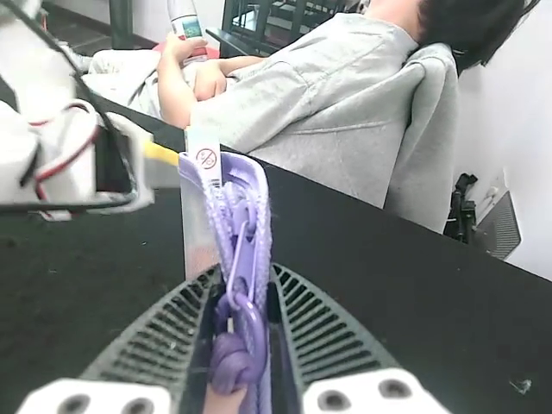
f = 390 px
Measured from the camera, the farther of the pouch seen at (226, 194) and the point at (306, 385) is the pouch seen at (226, 194).
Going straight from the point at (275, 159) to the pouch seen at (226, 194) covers forty-four centimetres.
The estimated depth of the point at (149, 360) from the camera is nine centimetres.
